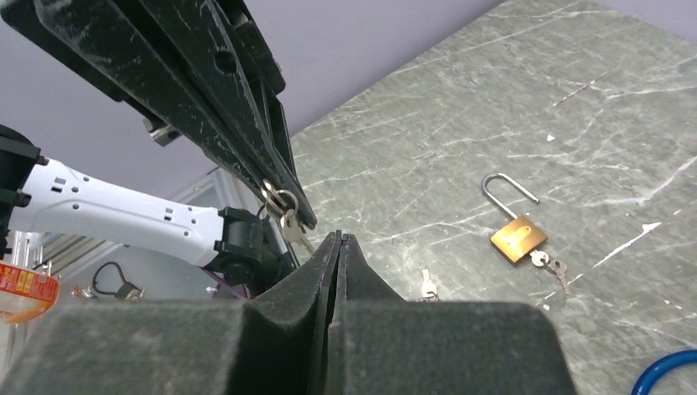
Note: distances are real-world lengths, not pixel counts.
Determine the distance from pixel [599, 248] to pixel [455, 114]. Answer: 307 mm
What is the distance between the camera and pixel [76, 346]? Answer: 31 mm
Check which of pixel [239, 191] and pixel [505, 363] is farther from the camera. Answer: Pixel [239, 191]
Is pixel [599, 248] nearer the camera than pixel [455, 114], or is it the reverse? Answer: Pixel [599, 248]
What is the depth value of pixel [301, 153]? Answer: 702 mm
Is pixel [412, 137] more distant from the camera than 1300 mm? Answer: Nope
